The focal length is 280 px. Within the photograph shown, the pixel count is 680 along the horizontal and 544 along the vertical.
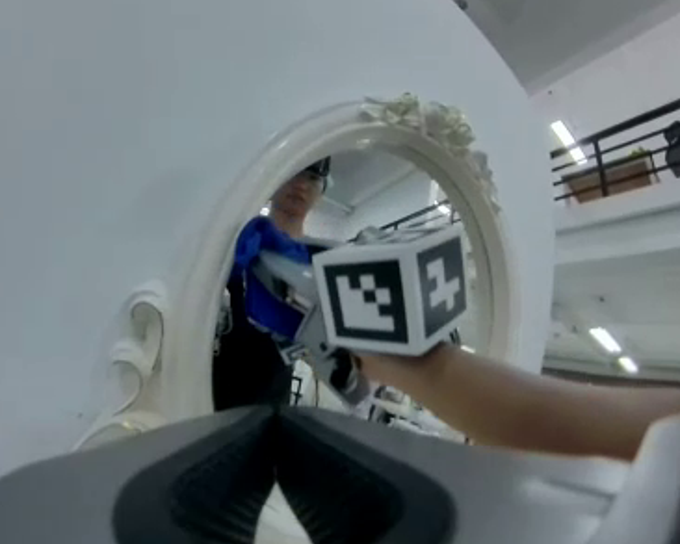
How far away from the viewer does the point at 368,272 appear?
6.29 inches

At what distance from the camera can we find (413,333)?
0.157 metres

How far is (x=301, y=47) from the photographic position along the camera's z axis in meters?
0.348

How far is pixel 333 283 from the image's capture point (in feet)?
0.570

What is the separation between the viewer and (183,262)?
0.250 metres

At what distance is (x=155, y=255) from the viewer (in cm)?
24.1

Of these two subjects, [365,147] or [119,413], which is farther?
[365,147]

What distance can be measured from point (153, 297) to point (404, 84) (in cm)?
50.5

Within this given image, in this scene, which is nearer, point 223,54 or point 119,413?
point 119,413

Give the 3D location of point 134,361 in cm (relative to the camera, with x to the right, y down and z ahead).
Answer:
(-19.0, 8.8, 21.2)

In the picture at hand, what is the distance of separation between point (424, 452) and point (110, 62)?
454 mm

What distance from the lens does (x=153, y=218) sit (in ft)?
0.791

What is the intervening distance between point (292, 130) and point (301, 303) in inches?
8.44

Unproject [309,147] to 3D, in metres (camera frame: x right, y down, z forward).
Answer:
(-0.032, -0.149, 0.318)

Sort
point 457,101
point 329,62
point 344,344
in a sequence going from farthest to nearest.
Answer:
point 457,101 → point 329,62 → point 344,344

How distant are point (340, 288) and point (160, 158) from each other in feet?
0.796

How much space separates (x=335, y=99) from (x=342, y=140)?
0.221ft

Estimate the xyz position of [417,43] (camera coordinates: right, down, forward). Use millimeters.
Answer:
(183, -465, 496)

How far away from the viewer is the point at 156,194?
0.244 m

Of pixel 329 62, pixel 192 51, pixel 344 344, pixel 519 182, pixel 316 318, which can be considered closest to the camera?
pixel 344 344

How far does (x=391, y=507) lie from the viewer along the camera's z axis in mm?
56

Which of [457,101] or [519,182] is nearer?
[457,101]

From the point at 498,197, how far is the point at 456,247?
1.273ft
